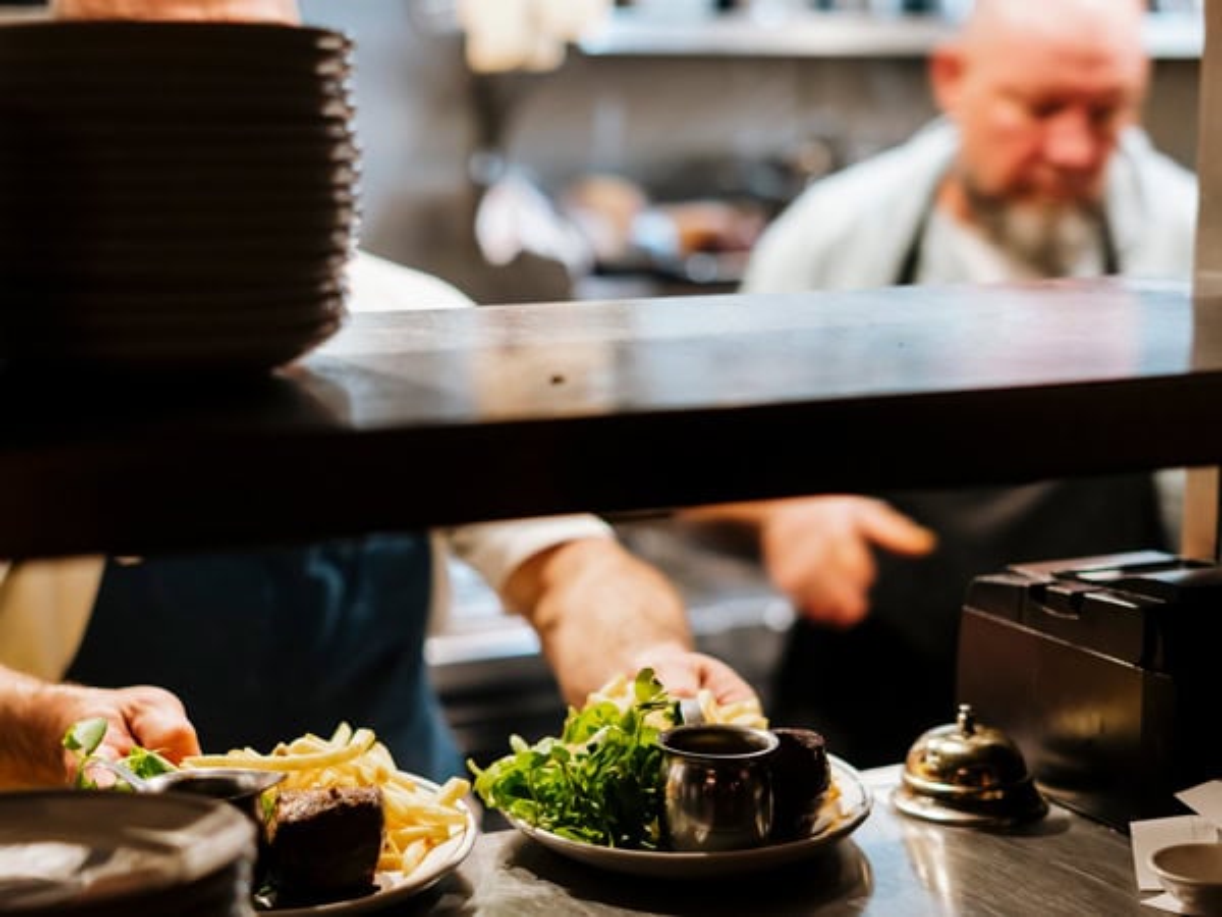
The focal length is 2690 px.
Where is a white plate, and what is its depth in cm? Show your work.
Pixel: (730, 860)
Endpoints: (522, 832), (868, 812)
Apparent size = sqrt((868 - 522)^2 + (832 - 812)^2) = 347 px
Physical size ≈ 24.1 cm
Distance = focal length * physical size / apparent size = 2690 * 24.1 / 347 = 186.8 cm
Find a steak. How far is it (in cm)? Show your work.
Pixel: (324, 840)
Endpoints: (271, 879), (379, 801)
Apparent size = sqrt((379 - 271)^2 + (879 - 801)^2) = 133 px
Physical size ≈ 8.8 cm
Distance = focal length * physical size / apparent size = 2690 * 8.8 / 133 = 178.0 cm
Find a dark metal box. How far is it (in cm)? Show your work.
Pixel: (1102, 677)
Endpoints: (996, 573), (1208, 779)
Apparent size = sqrt((1208 - 996)^2 + (779 - 573)^2) = 296 px
Physical size ≈ 21.8 cm
Distance = focal length * physical size / apparent size = 2690 * 21.8 / 296 = 198.1 cm
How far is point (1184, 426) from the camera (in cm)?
140.3
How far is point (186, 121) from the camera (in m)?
1.32
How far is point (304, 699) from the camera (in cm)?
272.0
